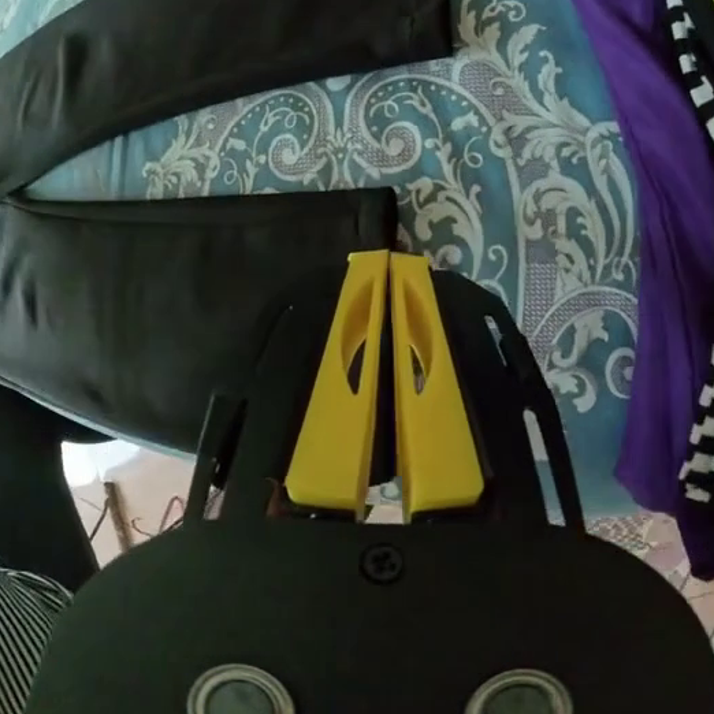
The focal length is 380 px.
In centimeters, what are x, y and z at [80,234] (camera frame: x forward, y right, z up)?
(28.5, -25.3, 9.5)

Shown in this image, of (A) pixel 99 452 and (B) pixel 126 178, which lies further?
(A) pixel 99 452

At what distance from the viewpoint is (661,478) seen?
0.504 feet

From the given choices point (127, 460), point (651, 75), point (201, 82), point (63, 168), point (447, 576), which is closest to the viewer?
point (447, 576)

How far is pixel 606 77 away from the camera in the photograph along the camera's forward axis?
0.434 feet

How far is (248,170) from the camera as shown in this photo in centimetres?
22.8

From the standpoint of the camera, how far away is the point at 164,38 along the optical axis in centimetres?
22.0

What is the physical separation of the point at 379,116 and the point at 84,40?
0.367 metres

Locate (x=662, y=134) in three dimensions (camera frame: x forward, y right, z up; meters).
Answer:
(0.120, 0.142, 0.095)

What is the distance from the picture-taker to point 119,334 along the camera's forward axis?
0.283 meters

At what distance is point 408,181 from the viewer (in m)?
0.199

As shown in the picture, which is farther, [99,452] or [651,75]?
[99,452]

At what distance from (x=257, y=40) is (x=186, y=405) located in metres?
0.265

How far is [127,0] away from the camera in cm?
23.0

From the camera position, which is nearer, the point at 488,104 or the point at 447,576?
the point at 447,576

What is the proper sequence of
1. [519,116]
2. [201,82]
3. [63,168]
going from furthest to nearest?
[63,168]
[201,82]
[519,116]

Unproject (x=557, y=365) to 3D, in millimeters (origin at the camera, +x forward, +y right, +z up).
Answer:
(194, 109, -9)

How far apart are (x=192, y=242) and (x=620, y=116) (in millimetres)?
275

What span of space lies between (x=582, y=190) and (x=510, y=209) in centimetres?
4.3

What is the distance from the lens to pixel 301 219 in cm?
21.5

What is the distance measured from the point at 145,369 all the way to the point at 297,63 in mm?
248

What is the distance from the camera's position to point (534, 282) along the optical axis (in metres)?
0.191

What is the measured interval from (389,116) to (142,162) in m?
0.204
